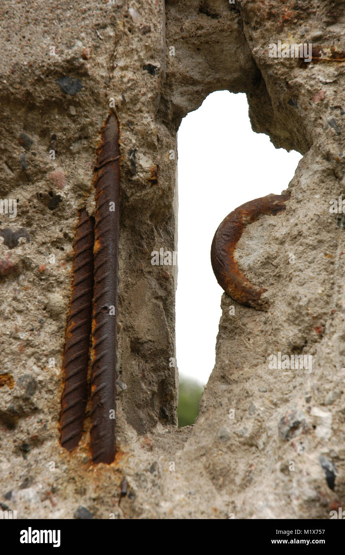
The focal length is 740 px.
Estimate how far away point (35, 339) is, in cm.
49.0
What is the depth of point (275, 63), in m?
0.518
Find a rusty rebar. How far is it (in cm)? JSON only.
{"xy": [105, 296], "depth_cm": 49.1}
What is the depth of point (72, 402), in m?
0.483
